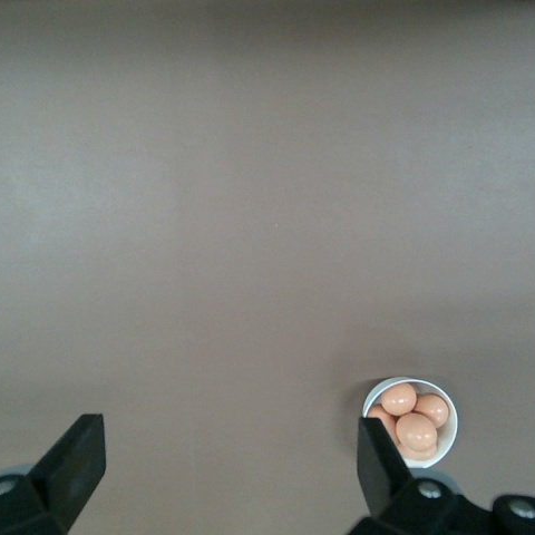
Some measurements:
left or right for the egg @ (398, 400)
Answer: That's right.
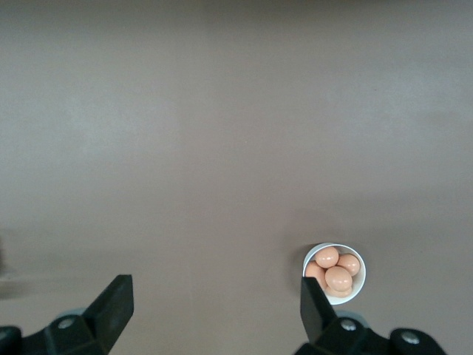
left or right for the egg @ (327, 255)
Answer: That's right.
